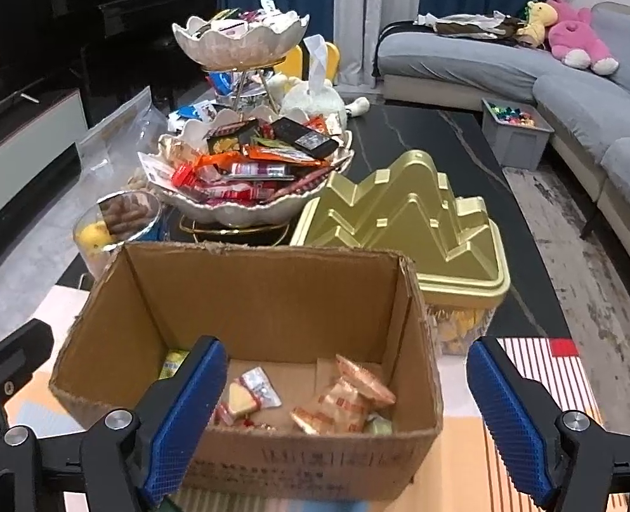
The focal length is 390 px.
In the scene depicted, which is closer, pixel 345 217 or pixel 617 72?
pixel 345 217

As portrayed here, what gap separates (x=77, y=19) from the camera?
1.203 meters

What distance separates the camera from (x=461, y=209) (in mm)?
333

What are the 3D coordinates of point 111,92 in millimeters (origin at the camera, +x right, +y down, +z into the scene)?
(-1030, -784, 1634)

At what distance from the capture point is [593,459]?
0.059 meters

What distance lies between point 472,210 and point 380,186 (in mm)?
87

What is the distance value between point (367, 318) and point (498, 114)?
153.9cm

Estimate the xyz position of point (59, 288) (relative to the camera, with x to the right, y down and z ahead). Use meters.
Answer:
(-0.360, 0.050, 0.465)

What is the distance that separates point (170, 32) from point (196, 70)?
1.317 ft

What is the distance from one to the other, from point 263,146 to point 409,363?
341 mm

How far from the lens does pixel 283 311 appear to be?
1.081 ft

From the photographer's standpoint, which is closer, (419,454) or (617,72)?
(419,454)

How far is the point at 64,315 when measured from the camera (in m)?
0.429

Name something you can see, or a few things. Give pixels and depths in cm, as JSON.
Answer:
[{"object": "cardboard box", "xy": [277, 303], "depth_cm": 32.5}]

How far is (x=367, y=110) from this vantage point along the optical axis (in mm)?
865

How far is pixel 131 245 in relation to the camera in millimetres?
296

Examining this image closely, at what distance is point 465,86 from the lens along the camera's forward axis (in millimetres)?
1580

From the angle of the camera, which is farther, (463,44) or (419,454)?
(463,44)
